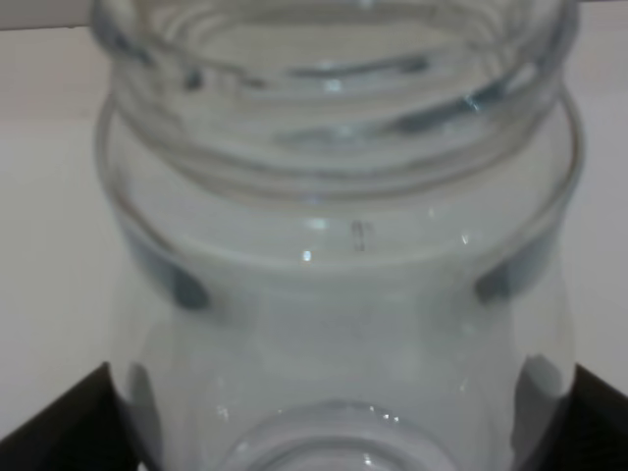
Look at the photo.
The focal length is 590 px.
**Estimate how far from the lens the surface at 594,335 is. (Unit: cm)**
Roughly 20.1 centimeters.

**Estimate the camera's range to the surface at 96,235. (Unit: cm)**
Roughly 24.5 centimeters.

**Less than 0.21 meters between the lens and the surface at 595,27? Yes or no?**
No.

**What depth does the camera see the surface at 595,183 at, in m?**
Roughly 0.254 meters.

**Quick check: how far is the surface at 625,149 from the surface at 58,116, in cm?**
Roughly 27.4 centimeters.

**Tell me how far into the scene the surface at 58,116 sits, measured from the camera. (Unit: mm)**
Roughly 306 millimeters.

